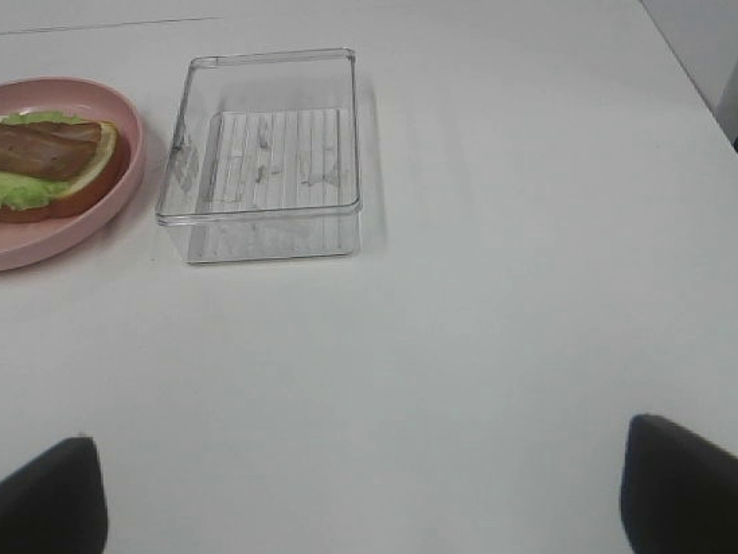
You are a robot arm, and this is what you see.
(1) Left or right of the gripper: the bread slice?
Solution: left
(2) Quick check: fingertips to the bread slice, along the approach axis, how far? Give it in mm.
Solution: approx. 396 mm
